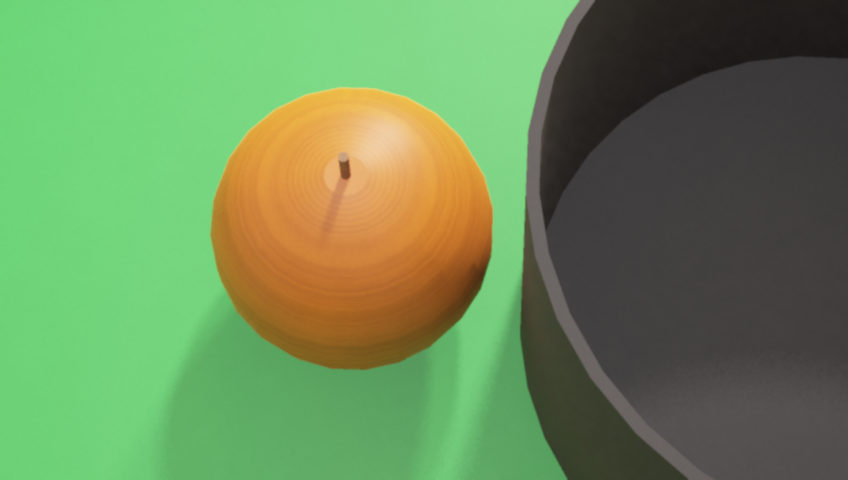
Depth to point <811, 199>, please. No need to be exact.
about 19 in
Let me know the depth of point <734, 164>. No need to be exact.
about 19 in
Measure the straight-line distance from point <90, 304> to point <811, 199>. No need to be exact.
about 8 in
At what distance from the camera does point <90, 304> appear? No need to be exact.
about 18 in
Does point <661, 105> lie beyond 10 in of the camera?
yes
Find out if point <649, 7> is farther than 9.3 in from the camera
yes
